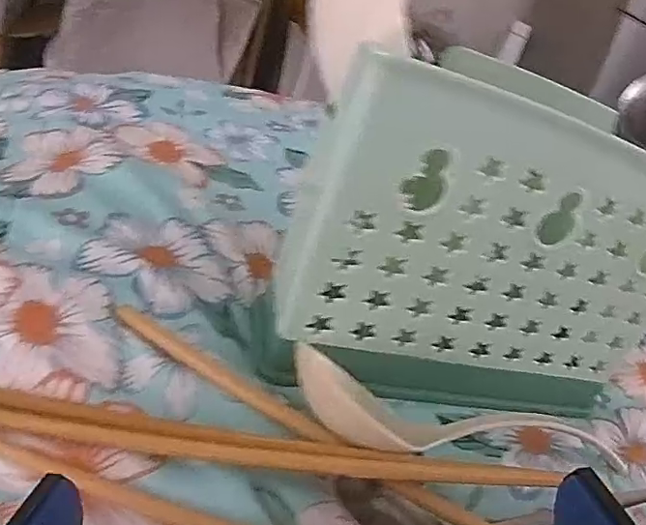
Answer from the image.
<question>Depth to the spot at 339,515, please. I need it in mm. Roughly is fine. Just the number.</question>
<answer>185</answer>
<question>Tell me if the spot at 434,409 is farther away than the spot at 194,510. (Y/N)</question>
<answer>Y</answer>
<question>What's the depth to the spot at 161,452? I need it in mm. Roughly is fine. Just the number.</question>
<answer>179</answer>
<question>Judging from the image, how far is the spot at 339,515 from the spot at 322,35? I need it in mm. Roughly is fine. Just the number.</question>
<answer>169</answer>
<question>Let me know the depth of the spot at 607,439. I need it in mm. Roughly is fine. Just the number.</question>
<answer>271</answer>
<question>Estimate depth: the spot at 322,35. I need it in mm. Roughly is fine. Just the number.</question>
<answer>209</answer>
